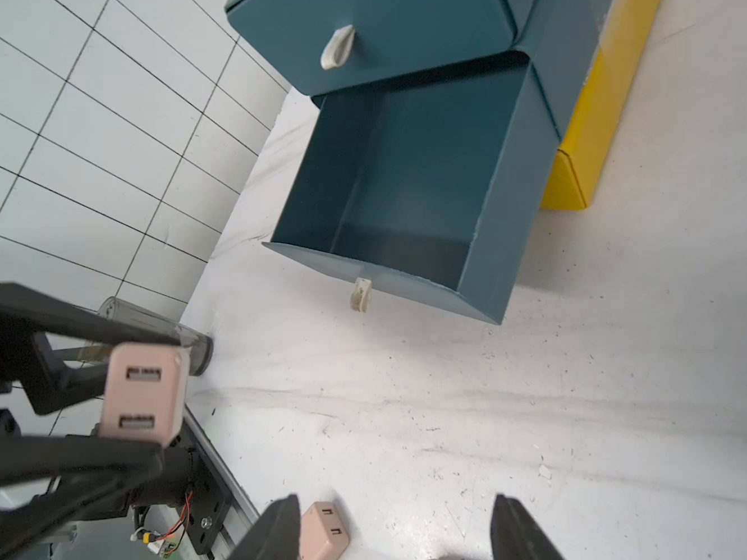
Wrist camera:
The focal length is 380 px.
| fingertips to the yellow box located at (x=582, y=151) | 26 centimetres |
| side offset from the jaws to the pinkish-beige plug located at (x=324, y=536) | left: 6 centimetres |
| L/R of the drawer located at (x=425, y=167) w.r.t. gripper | right |
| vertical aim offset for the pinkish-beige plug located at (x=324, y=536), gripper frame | down: 21 centimetres |
